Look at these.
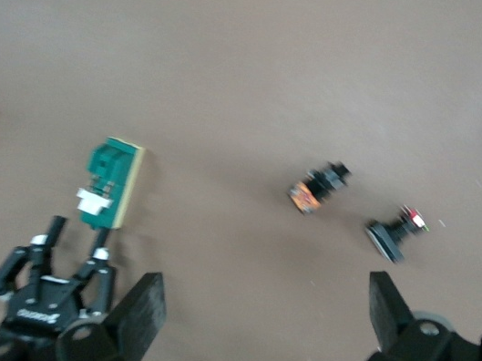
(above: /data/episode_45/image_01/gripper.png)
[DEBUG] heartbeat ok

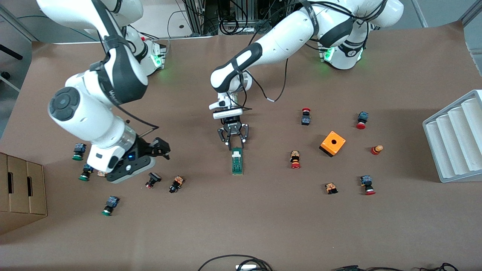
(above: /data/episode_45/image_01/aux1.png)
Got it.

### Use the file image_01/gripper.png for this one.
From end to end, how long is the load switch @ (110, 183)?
about 123 millimeters

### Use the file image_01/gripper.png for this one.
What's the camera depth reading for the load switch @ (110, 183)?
about 454 millimeters

